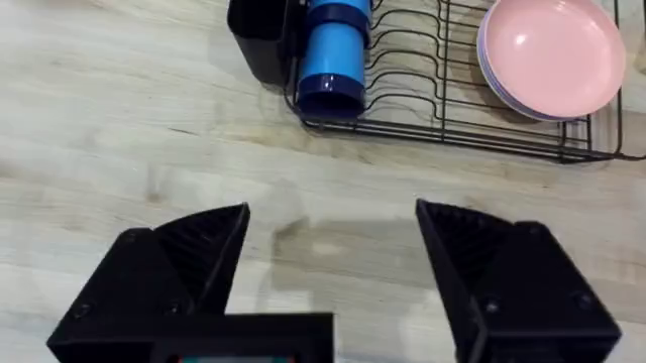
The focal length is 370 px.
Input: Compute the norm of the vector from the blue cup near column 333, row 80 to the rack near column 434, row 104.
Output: About 168 millimeters, straight-line.
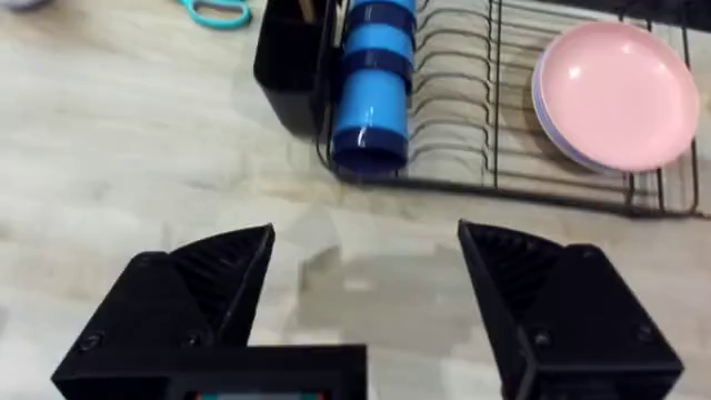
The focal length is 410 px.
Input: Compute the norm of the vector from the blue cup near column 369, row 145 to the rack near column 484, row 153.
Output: About 173 millimeters, straight-line.
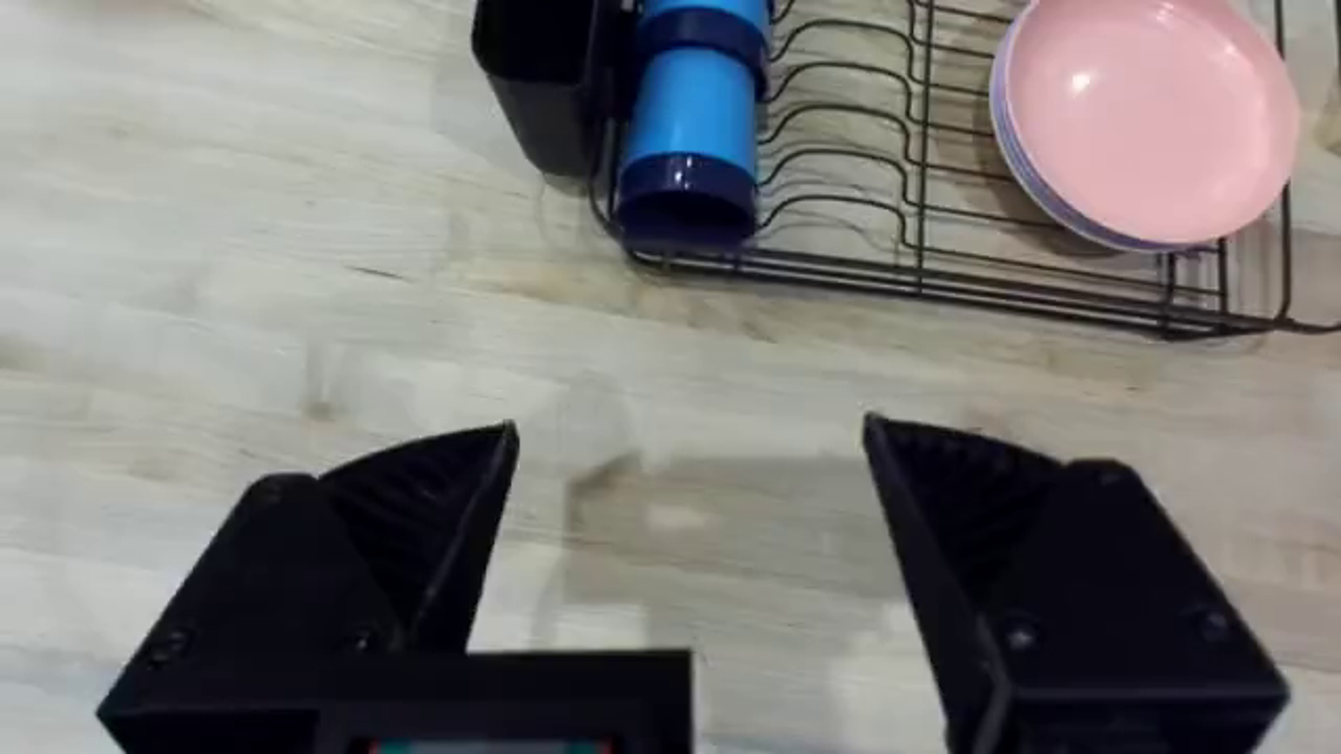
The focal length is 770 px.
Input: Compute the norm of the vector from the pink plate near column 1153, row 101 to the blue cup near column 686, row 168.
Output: About 308 millimeters, straight-line.
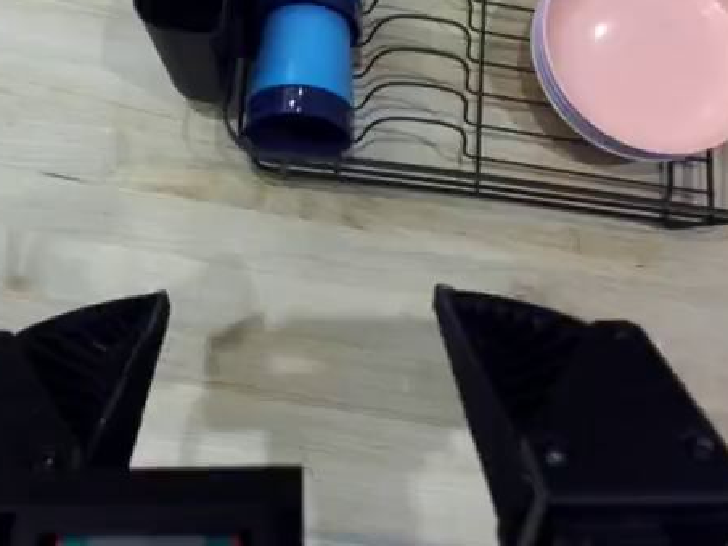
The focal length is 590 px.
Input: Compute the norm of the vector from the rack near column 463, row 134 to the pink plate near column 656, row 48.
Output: About 164 millimeters, straight-line.
